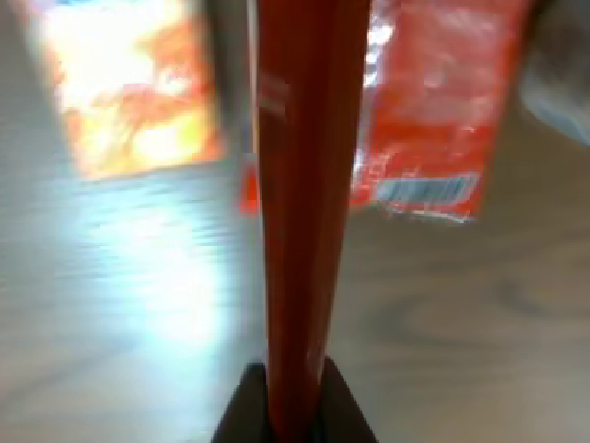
the point at [359, 170] camera range (cm) ... 18.0
the point at [22, 16] depth from viewpoint (cm) ... 16.3
nearer of the point at [369, 388] and the point at [109, 113] ... point at [109, 113]
the point at [252, 303] camera distance (cm) ... 24.4
the point at [576, 395]/the point at [531, 42] closer to camera ... point at [531, 42]
